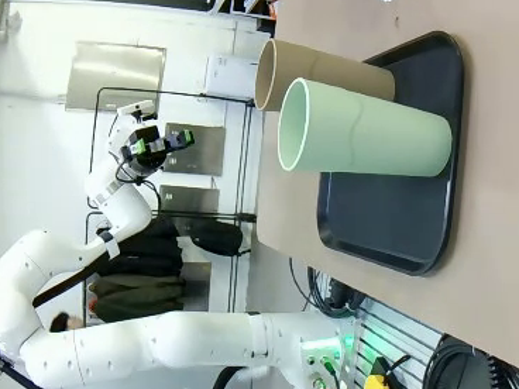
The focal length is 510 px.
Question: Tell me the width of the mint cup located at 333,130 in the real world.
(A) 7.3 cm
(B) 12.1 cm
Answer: A

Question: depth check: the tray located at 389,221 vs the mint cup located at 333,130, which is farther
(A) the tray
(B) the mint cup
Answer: A

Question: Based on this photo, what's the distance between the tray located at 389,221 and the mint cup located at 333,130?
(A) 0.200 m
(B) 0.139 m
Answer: A

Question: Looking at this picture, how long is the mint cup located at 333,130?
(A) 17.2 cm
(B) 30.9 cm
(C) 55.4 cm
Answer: A

